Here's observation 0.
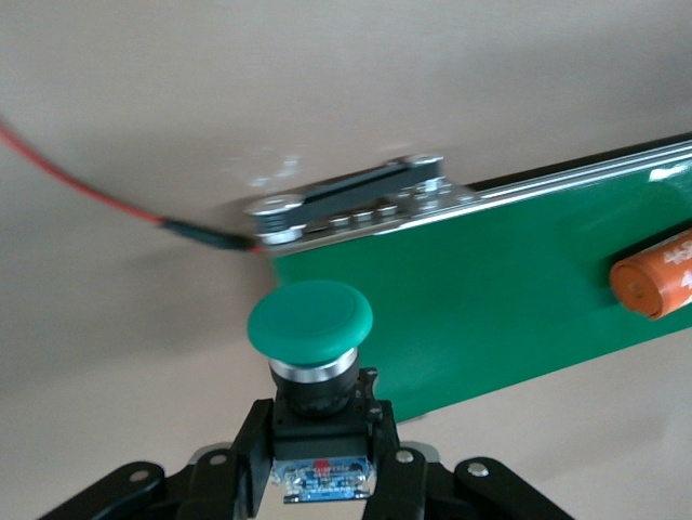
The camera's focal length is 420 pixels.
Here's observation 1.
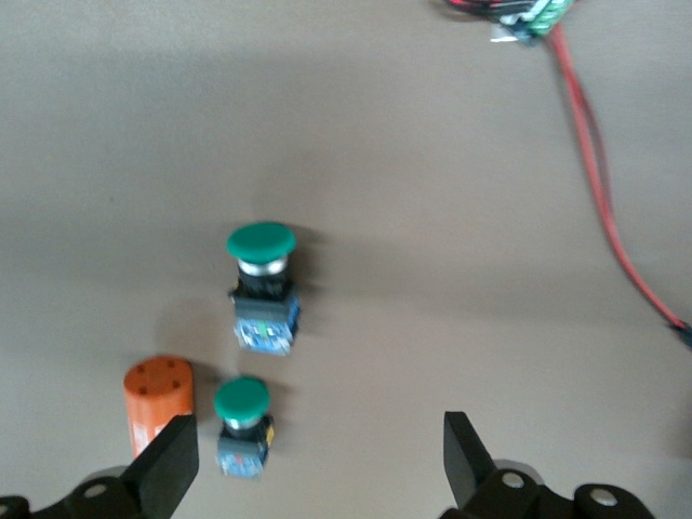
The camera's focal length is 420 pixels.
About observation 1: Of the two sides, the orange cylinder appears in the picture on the left.
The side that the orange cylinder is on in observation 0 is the right.
